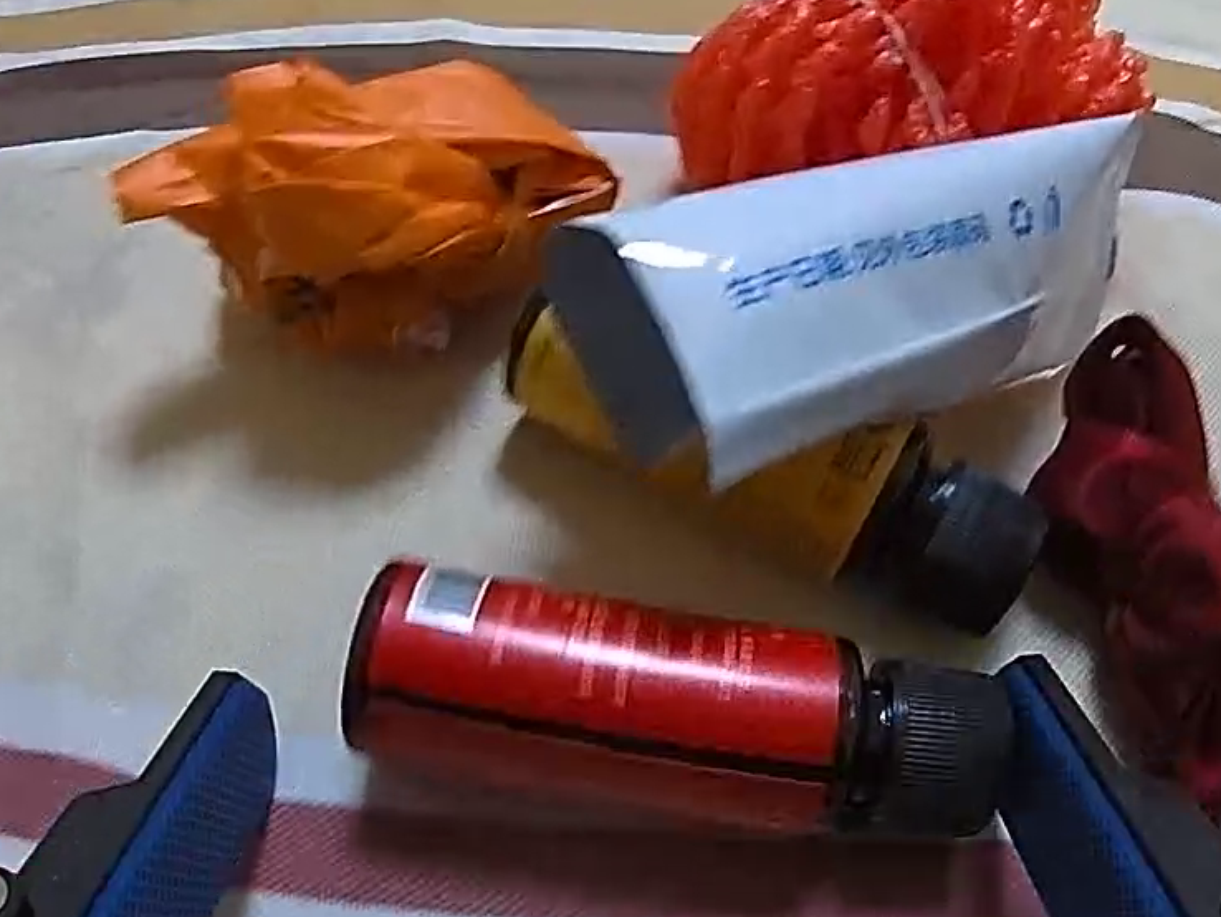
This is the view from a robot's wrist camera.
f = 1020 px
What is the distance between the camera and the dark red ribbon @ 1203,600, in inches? Approximately 4.2 inches
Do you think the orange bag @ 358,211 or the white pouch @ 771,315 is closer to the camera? The white pouch
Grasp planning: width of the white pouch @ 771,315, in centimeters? Approximately 2.8 centimeters
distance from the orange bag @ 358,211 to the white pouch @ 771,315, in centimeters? Approximately 5.6 centimeters
